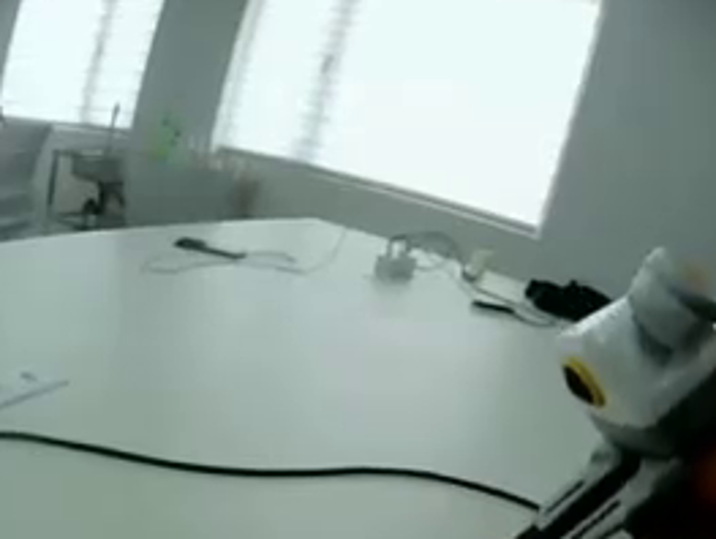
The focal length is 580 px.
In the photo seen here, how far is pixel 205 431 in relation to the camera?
539 millimetres

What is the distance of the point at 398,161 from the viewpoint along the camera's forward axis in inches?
104.61

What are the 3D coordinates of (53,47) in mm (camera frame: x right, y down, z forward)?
(-2330, -1814, 3769)

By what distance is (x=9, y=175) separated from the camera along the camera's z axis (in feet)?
9.20

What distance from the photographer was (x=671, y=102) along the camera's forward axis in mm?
2034

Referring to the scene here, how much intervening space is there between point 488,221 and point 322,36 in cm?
129.3

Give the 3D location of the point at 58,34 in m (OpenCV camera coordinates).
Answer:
(-2.281, -1.910, 3.740)

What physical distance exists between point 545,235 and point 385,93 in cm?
100.9

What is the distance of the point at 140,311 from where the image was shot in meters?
0.83

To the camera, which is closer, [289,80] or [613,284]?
[613,284]

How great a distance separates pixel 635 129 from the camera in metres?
2.11

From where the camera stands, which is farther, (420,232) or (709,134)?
(420,232)

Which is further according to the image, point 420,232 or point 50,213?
point 50,213

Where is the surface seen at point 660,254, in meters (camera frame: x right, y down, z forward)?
(0.130, -0.011, 0.226)

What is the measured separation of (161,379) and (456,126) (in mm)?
2144

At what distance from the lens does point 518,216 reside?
2.41 meters

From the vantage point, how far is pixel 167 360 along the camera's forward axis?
686mm

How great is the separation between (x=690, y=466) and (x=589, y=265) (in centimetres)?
219.0

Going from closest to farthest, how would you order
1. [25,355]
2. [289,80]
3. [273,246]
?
[25,355] < [273,246] < [289,80]

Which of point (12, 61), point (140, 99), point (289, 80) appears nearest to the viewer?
point (289, 80)

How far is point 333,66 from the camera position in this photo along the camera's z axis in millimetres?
2767

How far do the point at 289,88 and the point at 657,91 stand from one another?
176.2 centimetres

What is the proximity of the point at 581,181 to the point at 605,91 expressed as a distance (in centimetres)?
40.7
